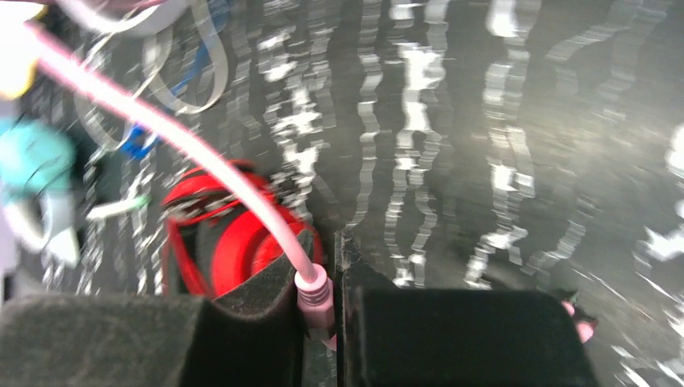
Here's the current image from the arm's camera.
Q: What is the depth value of the spot at pixel (590,42)? Round it.
A: 20 centimetres.
Q: What is the depth value of the spot at pixel (309,35)? Round it.
A: 29 centimetres.
Q: What is the depth value of the spot at pixel (563,27)? Round it.
A: 20 centimetres.
Q: What is the depth value of the spot at pixel (422,80)? Round it.
A: 25 centimetres.
Q: What is the depth value of the spot at pixel (383,214)? Round it.
A: 26 centimetres.
Q: What is the depth value of the spot at pixel (156,285)? Round it.
A: 41 centimetres.
